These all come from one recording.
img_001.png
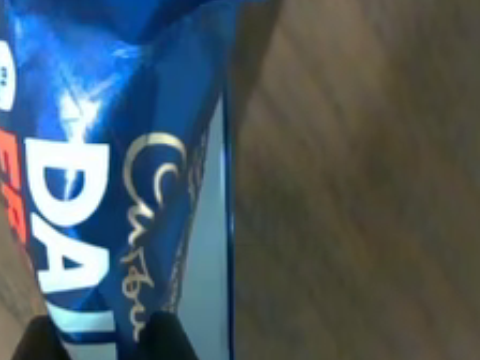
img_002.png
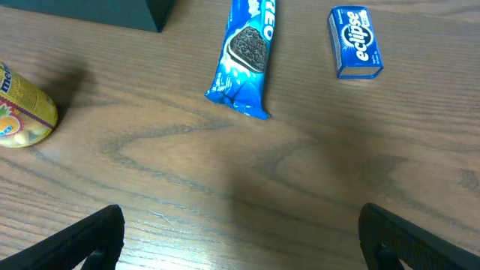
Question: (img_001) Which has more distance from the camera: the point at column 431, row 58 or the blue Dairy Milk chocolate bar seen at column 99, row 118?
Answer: the point at column 431, row 58

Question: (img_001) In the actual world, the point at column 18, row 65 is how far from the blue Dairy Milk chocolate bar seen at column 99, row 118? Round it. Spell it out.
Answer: one centimetre

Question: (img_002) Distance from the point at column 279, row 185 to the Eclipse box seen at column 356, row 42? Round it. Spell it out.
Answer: sixteen centimetres

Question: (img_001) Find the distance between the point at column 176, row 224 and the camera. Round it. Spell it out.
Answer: eight centimetres

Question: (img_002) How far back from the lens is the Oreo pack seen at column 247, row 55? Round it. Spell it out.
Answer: twenty centimetres

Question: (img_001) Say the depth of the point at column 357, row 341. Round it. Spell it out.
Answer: thirteen centimetres

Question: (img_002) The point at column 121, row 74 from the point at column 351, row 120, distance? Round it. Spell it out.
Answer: twenty-three centimetres

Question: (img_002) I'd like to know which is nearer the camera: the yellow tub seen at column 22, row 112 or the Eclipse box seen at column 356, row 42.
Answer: the yellow tub

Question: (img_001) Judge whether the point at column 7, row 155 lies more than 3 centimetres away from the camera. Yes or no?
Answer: yes

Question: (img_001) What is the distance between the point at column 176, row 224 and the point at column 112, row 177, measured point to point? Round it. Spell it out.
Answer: one centimetre

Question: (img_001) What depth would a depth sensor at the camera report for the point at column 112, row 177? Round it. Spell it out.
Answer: seven centimetres

